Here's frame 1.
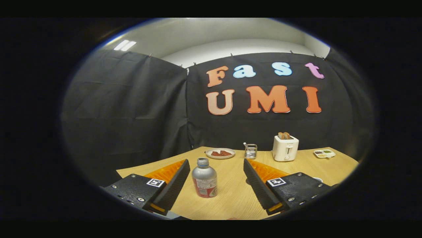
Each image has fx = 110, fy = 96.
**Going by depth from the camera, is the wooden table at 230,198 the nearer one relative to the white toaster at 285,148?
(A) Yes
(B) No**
A

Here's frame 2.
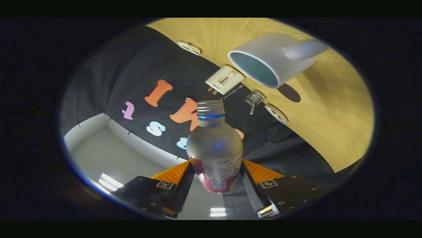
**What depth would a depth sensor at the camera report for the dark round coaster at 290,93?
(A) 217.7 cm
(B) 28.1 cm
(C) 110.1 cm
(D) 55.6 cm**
B

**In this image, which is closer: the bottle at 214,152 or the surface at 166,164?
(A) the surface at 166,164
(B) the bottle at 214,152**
B

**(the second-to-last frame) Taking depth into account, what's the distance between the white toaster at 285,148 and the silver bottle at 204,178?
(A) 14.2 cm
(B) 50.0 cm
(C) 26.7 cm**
B

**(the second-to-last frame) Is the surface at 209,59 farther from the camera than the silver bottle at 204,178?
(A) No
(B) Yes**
B

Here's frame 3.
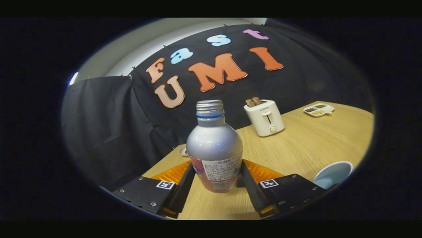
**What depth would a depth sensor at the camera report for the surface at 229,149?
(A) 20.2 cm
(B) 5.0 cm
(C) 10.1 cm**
C

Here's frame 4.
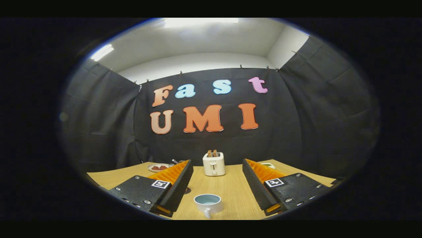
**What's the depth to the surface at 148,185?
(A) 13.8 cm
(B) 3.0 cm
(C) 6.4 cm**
C

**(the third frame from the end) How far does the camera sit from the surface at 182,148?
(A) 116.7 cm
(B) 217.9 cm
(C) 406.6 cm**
A

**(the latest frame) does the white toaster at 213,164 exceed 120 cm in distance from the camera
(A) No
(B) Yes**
A

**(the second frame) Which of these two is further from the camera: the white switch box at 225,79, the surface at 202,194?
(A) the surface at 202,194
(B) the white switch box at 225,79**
A

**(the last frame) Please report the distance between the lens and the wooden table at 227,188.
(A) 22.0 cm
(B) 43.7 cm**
B

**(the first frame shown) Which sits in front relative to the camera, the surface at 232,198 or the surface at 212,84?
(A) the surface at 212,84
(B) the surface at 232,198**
B

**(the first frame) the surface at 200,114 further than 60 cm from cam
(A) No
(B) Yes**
B

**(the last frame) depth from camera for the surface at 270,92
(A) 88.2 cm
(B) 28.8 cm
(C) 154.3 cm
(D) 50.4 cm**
A

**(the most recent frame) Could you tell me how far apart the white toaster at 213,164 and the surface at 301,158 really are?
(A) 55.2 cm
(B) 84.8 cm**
B

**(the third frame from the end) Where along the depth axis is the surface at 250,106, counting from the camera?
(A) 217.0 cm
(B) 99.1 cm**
B

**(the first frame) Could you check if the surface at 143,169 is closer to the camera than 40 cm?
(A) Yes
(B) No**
B

